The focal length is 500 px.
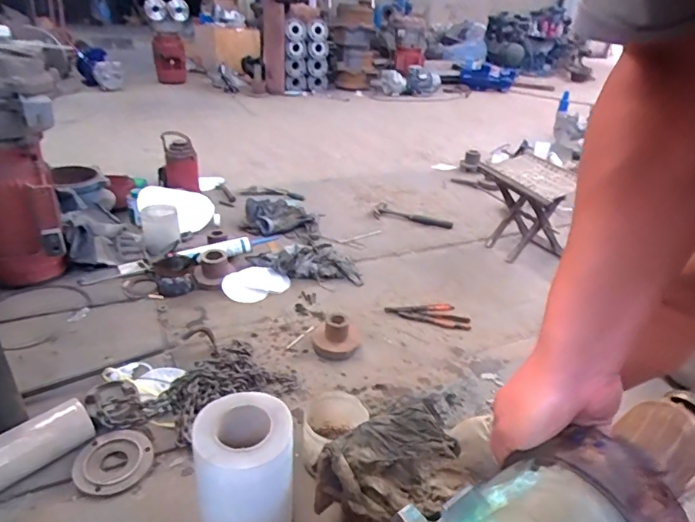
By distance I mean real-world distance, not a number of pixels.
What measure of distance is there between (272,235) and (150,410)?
97.1 cm

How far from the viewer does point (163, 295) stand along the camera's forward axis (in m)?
1.506

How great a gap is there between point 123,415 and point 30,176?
32.69 inches

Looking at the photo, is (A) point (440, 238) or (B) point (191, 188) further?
(B) point (191, 188)

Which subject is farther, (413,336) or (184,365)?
(413,336)

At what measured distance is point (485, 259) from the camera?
1809 millimetres

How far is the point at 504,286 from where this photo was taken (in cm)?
161.2

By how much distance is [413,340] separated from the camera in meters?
1.350

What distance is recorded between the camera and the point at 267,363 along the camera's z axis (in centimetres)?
122.7

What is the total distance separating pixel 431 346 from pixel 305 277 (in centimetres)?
47.6

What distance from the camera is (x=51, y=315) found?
138.9cm

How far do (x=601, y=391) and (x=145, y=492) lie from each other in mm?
817

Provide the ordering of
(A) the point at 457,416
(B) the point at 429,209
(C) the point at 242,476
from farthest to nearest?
(B) the point at 429,209 → (A) the point at 457,416 → (C) the point at 242,476

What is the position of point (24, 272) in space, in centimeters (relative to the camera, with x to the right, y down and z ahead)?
(-95.5, 3.3, 146.9)

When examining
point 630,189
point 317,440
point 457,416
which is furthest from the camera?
point 457,416

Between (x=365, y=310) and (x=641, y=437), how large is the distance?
1.020 m

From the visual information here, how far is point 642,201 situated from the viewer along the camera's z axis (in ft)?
1.166

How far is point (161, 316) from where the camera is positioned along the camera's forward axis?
4.574 feet

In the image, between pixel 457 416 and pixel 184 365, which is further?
pixel 184 365

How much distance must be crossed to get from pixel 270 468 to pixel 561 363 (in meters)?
0.429

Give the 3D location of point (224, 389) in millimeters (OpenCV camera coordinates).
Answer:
(-266, 280, 1078)

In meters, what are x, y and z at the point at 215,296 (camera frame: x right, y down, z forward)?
(-0.394, 0.104, 1.481)

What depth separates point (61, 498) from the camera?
0.883m
